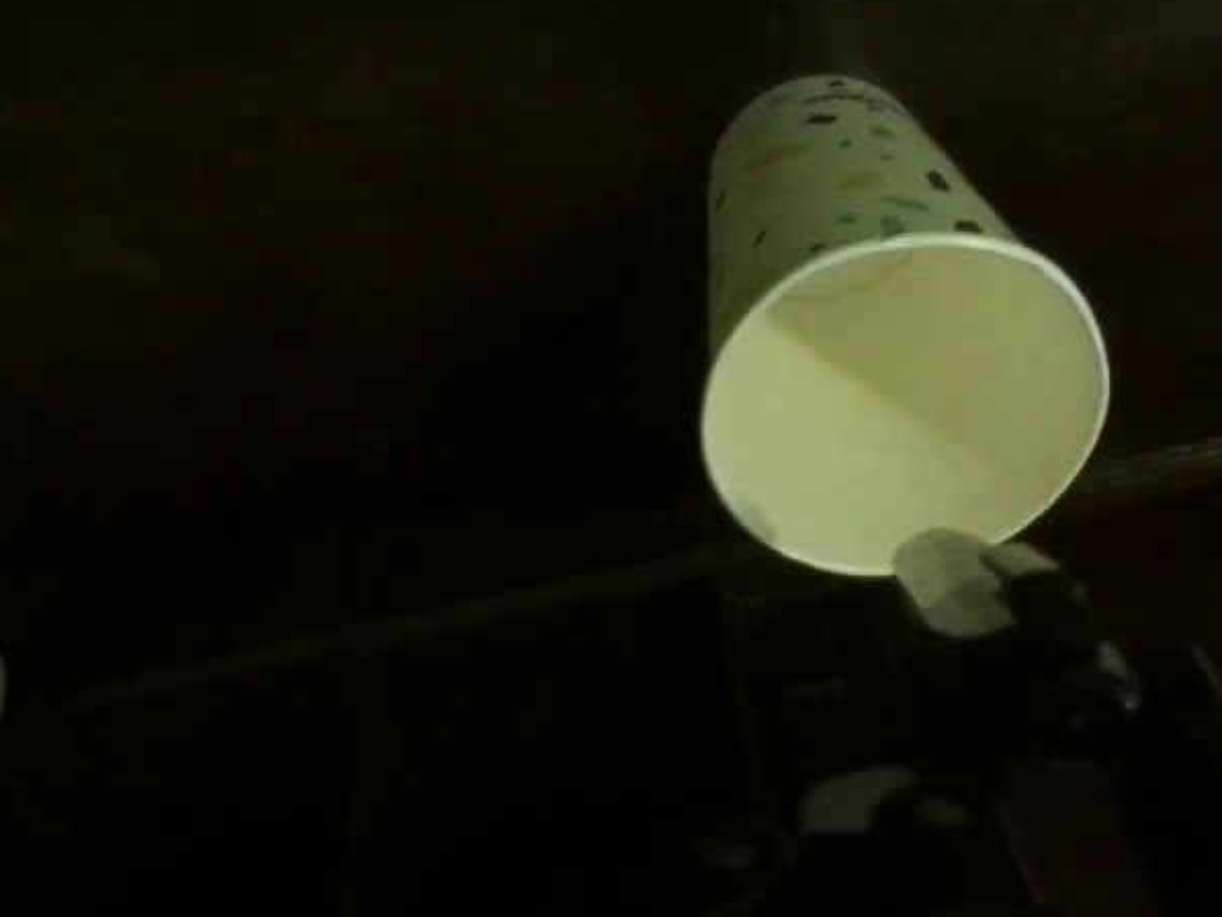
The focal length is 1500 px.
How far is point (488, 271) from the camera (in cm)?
39.8
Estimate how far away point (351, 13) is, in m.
0.351
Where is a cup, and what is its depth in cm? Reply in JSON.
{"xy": [905, 408], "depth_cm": 36.4}
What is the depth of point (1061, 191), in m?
0.409
